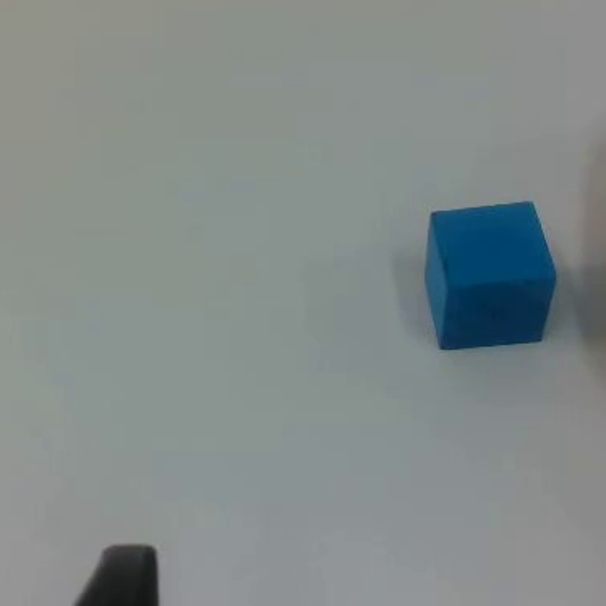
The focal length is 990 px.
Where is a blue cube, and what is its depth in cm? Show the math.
Location: (490, 260)
Opposite edges: (482, 208), (498, 343)
Apparent size = sqrt((498 - 482)^2 + (343 - 208)^2) = 136 px
Actual size ≈ 6.6 cm
Distance = focal length * actual size / apparent size = 990 * 6.6 / 136 = 48.0 cm
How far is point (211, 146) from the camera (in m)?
0.615
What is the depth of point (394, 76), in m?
0.635
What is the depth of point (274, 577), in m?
0.426
